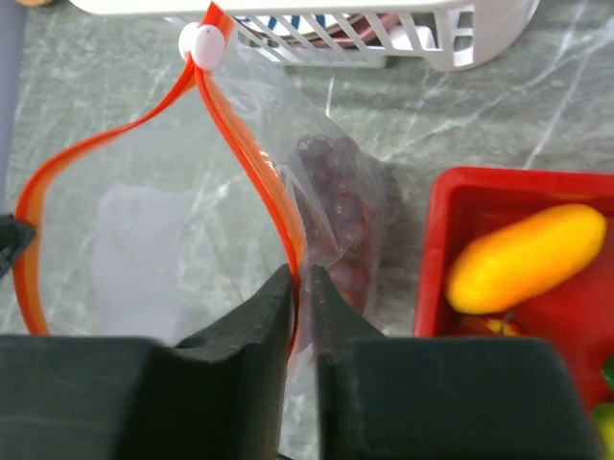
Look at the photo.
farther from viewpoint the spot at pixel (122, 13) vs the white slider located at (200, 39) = The spot at pixel (122, 13).
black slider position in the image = Black slider not visible.
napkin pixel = Not visible.
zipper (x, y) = (251, 163)
